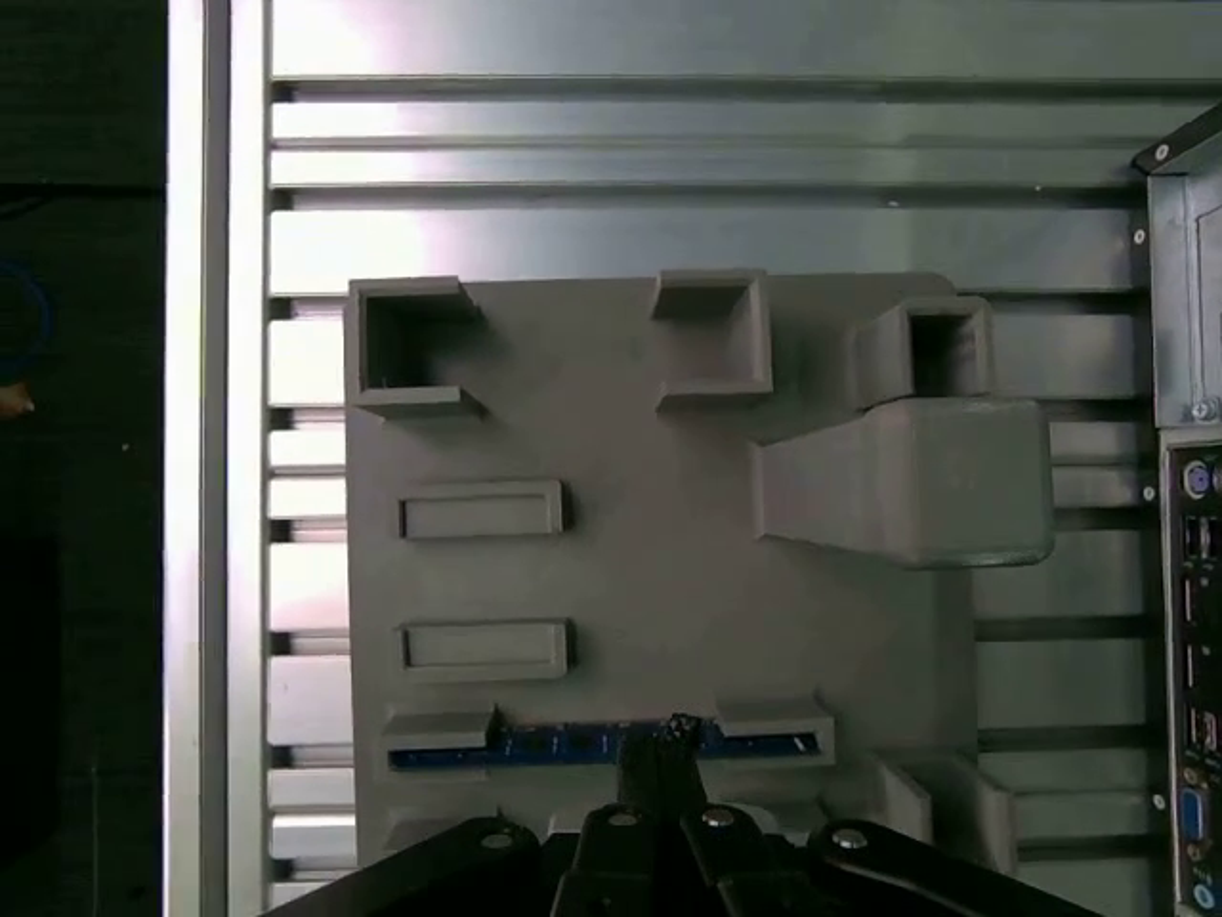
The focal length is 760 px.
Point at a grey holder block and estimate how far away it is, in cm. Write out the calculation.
Location: (927, 482)
Edges: (899, 402), (905, 566)
Apparent span = √((905 − 899)² + (566 − 402)²) = 164 px
Real span ≈ 2.8 cm
Depth = focal length × real span / apparent span = 760 × 2.8 / 164 = 13.0 cm
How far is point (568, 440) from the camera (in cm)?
26.2
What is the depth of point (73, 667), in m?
1.04
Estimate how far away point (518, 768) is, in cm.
25.8
